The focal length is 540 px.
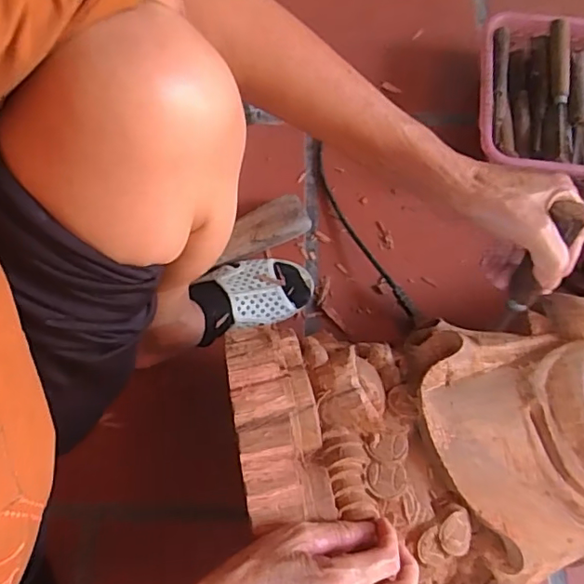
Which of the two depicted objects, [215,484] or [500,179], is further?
[215,484]

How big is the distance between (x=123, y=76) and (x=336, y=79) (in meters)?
0.168

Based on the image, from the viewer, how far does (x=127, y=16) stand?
9.30 inches

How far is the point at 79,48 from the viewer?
229mm

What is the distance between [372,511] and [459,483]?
74mm

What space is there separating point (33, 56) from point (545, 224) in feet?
1.048

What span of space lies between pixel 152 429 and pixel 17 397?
0.336m

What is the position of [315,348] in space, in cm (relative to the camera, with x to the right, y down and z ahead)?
(2.1, 5.0, 48.0)

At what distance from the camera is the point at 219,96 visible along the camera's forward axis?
0.851 feet

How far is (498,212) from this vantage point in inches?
14.70

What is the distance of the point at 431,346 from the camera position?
1.606ft

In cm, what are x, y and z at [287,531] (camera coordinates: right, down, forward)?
(-0.3, 16.6, 37.5)

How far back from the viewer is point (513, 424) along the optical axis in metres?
0.447

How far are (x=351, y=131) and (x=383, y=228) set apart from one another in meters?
0.350

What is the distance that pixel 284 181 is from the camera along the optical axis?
737 millimetres

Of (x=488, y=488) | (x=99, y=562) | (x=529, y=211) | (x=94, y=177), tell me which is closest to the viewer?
(x=94, y=177)

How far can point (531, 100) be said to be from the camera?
2.313 feet

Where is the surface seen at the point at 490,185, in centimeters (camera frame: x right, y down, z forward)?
(13.7, -7.3, 37.0)

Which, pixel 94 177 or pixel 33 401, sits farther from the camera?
pixel 33 401

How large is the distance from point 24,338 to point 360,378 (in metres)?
0.262

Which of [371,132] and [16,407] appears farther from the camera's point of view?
[371,132]

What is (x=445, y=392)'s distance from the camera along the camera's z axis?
0.452m

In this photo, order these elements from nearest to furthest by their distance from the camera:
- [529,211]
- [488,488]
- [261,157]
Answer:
[529,211], [488,488], [261,157]
